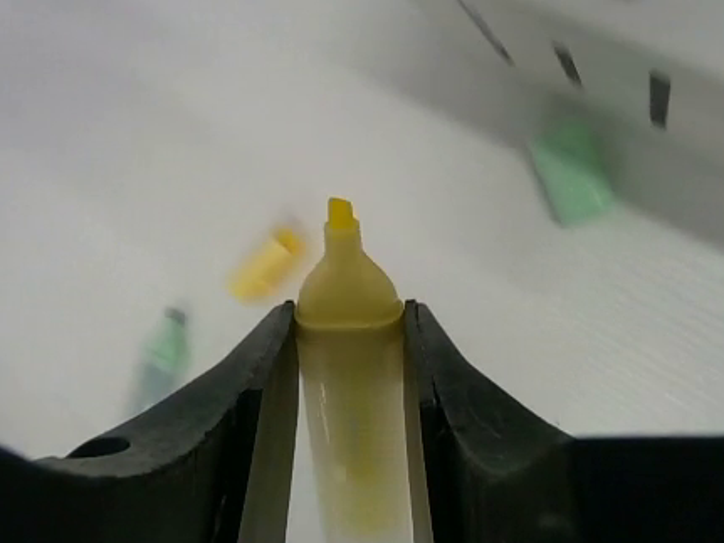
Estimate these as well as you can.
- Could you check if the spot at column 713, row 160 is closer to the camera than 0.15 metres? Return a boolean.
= false
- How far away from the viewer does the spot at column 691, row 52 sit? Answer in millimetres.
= 149
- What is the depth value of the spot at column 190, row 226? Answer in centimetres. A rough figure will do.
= 36
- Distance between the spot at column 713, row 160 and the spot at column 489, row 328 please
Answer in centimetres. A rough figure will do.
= 12
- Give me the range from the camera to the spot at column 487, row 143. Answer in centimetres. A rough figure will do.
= 30
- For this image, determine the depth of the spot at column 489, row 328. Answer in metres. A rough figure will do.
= 0.30
